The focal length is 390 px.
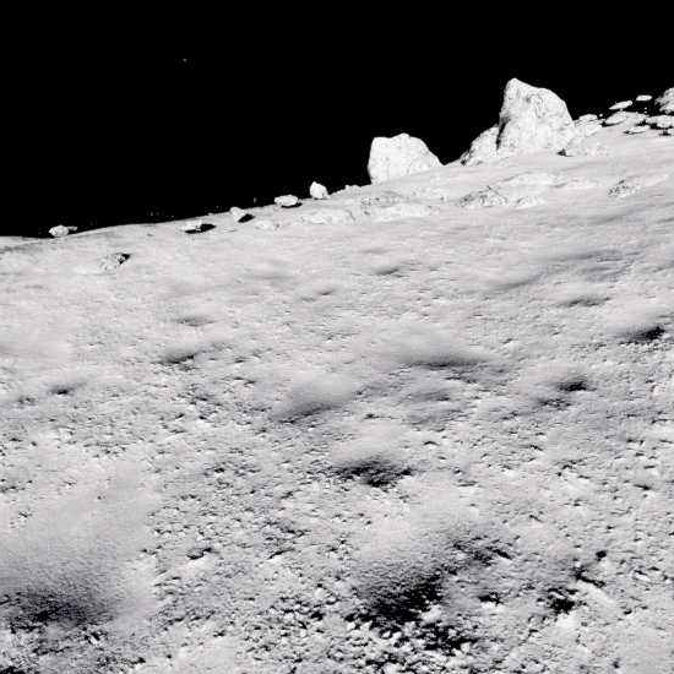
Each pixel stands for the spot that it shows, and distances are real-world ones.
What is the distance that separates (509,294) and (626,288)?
1517 millimetres

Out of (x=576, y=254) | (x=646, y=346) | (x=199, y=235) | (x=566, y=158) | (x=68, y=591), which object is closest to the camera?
(x=68, y=591)

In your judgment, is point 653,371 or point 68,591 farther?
point 653,371

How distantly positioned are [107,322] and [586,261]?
8.13 meters

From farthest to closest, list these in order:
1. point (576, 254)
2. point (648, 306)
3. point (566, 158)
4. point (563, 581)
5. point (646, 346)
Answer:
point (566, 158) → point (576, 254) → point (648, 306) → point (646, 346) → point (563, 581)

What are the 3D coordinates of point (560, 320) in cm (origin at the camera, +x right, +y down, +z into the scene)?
(295, -23, 522)

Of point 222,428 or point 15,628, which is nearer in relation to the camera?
point 15,628

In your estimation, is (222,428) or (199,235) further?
(199,235)

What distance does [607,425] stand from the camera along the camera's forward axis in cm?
346

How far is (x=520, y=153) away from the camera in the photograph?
46.4ft

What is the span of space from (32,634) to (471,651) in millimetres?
2631

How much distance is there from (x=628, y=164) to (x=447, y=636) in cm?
1333

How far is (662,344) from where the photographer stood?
4355 mm

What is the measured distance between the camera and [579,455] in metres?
3.22

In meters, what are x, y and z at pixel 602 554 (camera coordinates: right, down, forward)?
(1.64, 1.34, 2.50)

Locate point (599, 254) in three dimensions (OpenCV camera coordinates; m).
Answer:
(4.59, -1.46, 6.88)

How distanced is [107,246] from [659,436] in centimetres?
1140

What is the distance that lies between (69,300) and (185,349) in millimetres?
3303

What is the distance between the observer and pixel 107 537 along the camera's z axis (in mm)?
3105

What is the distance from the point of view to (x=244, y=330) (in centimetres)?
603

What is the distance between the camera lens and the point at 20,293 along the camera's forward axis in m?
7.43

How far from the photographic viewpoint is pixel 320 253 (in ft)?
28.5

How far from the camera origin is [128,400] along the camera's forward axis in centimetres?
470
